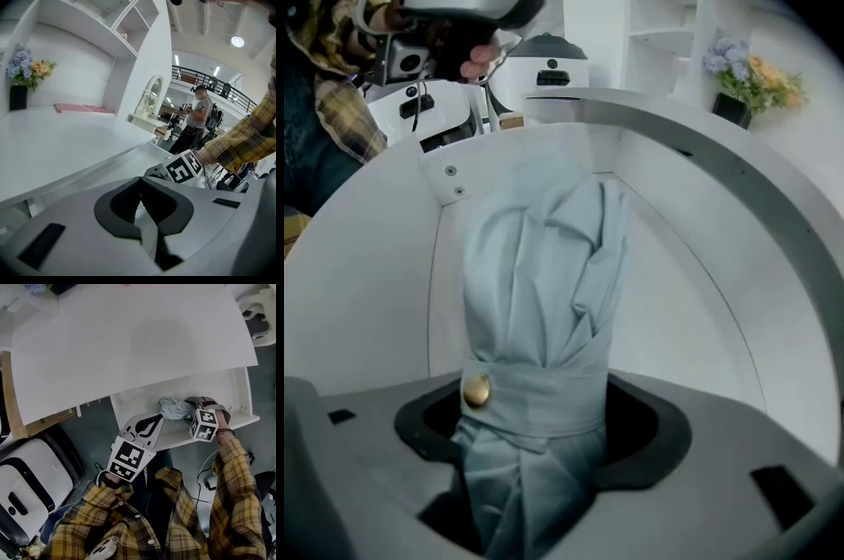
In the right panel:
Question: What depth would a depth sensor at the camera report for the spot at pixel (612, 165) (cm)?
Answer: Along the camera's viewing axis, the spot at pixel (612, 165) is 24.8 centimeters out.

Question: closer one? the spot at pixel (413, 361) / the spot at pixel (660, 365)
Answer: Weighing the spot at pixel (413, 361) against the spot at pixel (660, 365) for camera distance, the nearer is the spot at pixel (413, 361).

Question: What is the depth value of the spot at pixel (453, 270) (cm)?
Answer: The distance between the lens and the spot at pixel (453, 270) is 14.5 centimeters.

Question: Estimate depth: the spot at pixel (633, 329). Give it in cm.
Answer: The estimated depth of the spot at pixel (633, 329) from the camera is 13.0 centimeters.

